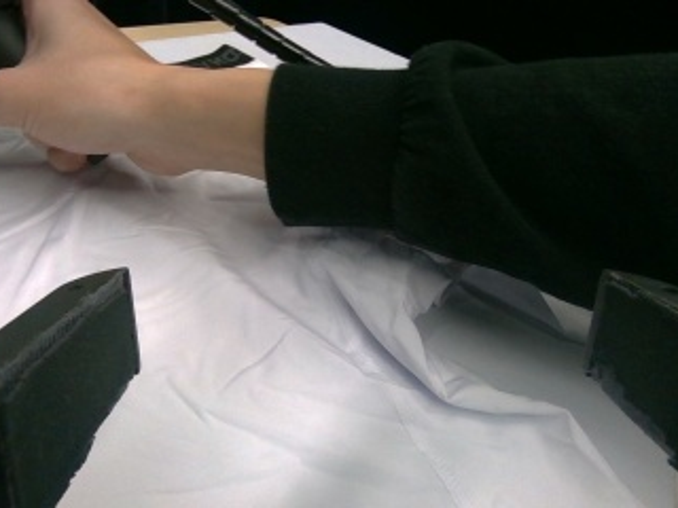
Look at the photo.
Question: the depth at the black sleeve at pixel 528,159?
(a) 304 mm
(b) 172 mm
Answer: b

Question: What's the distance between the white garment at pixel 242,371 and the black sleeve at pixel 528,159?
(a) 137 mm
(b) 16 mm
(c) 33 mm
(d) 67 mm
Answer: a

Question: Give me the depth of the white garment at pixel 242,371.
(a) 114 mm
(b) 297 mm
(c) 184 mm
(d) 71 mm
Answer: c

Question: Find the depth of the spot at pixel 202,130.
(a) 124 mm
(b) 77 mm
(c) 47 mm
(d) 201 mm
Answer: d

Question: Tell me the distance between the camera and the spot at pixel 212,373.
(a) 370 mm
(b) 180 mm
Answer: b

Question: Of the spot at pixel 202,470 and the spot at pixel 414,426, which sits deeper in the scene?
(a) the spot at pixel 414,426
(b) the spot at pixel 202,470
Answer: a

